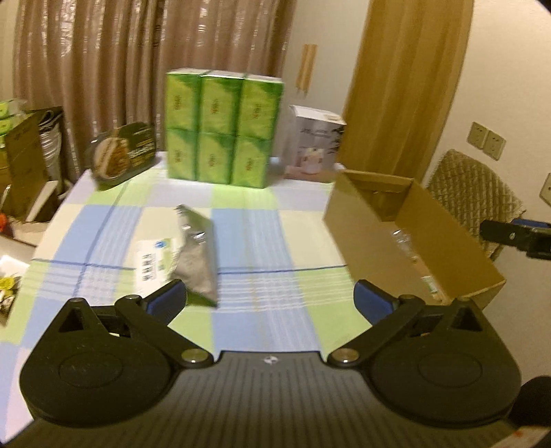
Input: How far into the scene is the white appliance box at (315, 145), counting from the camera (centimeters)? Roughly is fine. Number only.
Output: 64
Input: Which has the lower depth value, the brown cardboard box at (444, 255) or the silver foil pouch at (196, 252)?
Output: silver foil pouch
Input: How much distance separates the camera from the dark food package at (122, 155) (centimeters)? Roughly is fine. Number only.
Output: 52
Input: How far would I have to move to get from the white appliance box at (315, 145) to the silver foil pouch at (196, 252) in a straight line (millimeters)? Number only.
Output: 431
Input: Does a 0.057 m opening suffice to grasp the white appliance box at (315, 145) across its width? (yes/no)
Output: no
